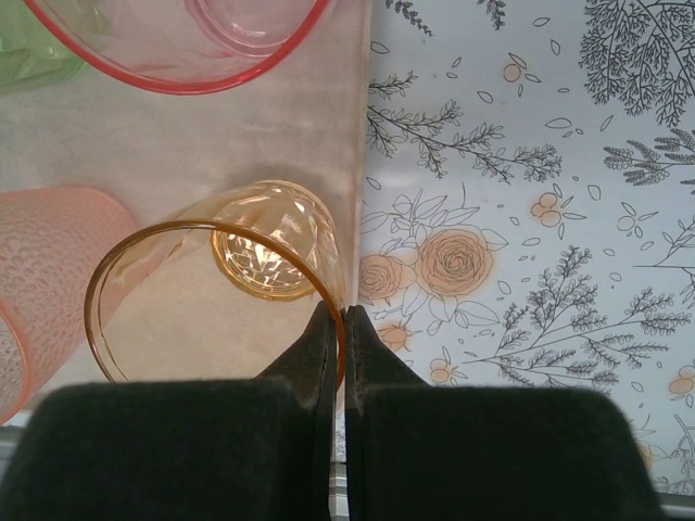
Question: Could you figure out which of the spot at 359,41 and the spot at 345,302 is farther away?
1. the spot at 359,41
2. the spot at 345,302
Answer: 2

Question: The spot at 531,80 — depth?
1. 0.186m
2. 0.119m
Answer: 1

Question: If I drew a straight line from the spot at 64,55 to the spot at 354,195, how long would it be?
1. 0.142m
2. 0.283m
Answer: 1

